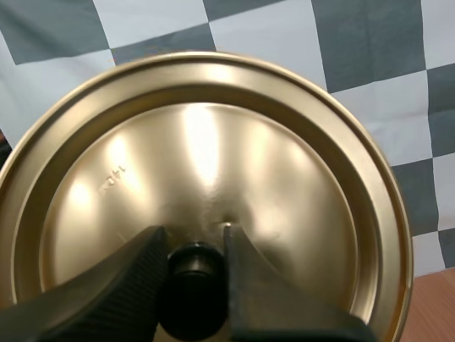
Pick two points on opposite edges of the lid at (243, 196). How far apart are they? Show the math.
Real span ~ 17.6 cm
Edge pixels: (1, 172), (404, 213)
Apparent span = sqrt((404 - 1)**2 + (213 - 172)**2) = 405 px
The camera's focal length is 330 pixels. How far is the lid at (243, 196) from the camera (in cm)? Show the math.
Distance = focal length * real span / apparent span = 330 * 17.6 / 405 = 14.3 cm
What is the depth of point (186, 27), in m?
0.504
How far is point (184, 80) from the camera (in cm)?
14.7
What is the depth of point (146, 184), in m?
0.148
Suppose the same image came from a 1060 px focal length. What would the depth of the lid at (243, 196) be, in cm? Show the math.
Distance = focal length * real span / apparent span = 1060 * 17.6 / 405 = 46.1 cm
